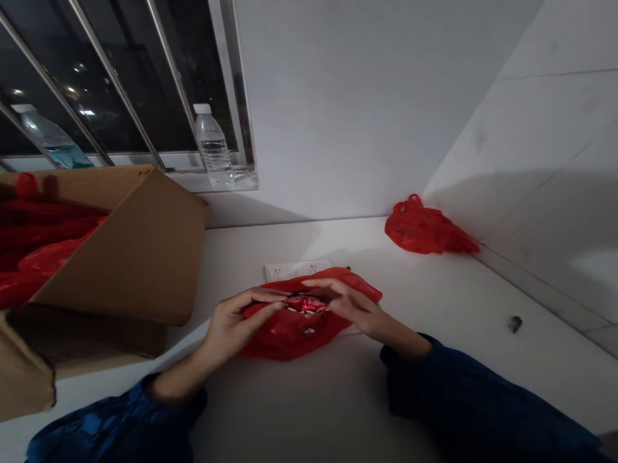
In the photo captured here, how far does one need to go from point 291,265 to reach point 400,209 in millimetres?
464

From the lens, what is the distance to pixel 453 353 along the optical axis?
27.1cm

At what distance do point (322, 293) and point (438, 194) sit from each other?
0.573m

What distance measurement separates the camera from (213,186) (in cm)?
56.0

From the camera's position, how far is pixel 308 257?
52.2cm

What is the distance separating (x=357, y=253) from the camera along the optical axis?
546mm

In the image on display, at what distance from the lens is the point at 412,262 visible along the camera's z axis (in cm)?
52.8

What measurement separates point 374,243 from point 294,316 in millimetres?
352

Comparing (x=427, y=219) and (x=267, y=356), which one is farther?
(x=427, y=219)

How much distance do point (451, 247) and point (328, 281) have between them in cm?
44.0

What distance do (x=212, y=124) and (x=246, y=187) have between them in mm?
194

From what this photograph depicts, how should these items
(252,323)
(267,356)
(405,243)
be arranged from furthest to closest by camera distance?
(405,243)
(267,356)
(252,323)

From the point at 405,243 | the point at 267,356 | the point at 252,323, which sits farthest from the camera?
the point at 405,243

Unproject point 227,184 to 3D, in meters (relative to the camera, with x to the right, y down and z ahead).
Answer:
(-0.231, -0.175, 0.551)

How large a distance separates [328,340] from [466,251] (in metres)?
0.482

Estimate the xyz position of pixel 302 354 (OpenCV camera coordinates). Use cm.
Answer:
(-1.2, 25.1, 31.3)

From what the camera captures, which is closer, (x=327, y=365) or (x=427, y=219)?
(x=327, y=365)

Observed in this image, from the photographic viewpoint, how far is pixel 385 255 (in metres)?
0.548

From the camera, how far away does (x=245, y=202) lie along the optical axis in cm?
55.8

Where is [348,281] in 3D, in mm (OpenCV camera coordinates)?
(74, 127, 399)

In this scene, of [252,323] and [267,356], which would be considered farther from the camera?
[267,356]

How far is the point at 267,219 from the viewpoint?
0.627 m

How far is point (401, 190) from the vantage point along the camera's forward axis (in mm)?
670
